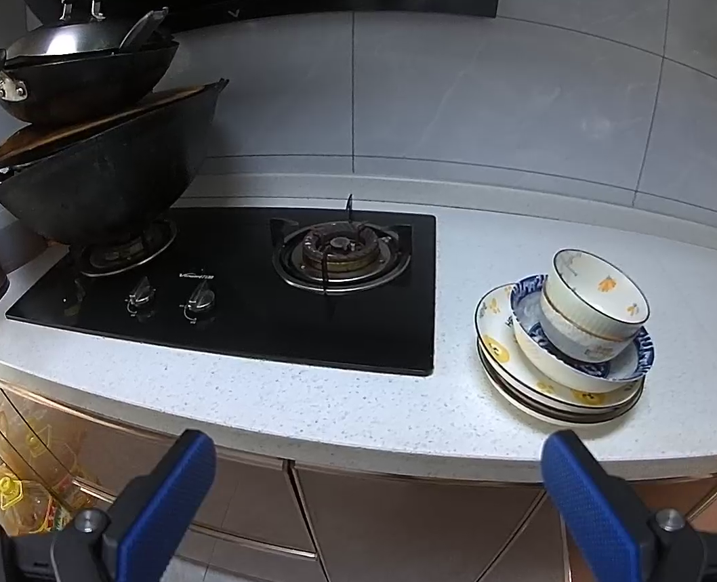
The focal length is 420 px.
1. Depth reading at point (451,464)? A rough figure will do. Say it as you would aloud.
thirty-seven centimetres
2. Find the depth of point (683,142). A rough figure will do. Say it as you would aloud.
sixty-three centimetres
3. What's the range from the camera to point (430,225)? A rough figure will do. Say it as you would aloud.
seventy-three centimetres
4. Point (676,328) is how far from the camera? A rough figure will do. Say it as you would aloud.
forty-nine centimetres
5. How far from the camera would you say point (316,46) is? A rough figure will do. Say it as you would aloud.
sixty-nine centimetres
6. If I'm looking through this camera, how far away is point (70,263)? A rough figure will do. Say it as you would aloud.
sixty-seven centimetres
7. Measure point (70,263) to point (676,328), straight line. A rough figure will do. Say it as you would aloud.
one hundred seven centimetres
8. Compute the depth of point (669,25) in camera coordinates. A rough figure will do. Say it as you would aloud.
fifty-one centimetres
